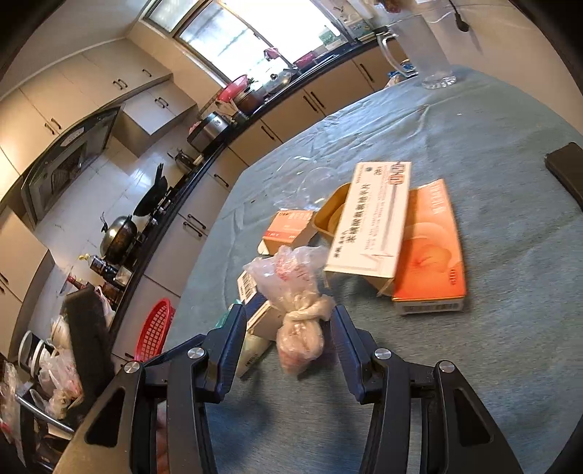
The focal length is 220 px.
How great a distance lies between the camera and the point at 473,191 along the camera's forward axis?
0.461ft

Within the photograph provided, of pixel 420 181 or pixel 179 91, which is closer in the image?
pixel 420 181

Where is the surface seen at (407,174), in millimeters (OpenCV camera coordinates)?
(97, -62, 154)

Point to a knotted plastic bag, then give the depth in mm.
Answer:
(299, 303), 161 mm

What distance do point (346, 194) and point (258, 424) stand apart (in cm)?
23.5

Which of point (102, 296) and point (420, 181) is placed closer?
point (420, 181)

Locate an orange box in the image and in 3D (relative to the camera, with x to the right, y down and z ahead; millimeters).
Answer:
(430, 248), at (94, -2, 125)

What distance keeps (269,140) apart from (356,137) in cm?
130.5

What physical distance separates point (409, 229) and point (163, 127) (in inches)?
77.94

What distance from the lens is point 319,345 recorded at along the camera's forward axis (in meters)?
0.143

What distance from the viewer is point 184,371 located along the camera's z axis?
0.065 metres

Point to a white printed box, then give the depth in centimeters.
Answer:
[375, 219], 15.0 centimeters

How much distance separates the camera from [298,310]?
6.27 inches

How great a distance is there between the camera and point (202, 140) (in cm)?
149.3

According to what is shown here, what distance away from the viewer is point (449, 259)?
11.2 cm

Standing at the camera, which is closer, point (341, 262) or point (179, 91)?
point (341, 262)

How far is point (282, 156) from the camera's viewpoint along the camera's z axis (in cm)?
50.0

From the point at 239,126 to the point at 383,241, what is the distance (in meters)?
1.632

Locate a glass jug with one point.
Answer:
(419, 47)

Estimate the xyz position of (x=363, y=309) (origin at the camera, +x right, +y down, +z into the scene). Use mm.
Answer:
(58, 45, 160)

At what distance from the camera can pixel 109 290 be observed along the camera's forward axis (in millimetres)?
907
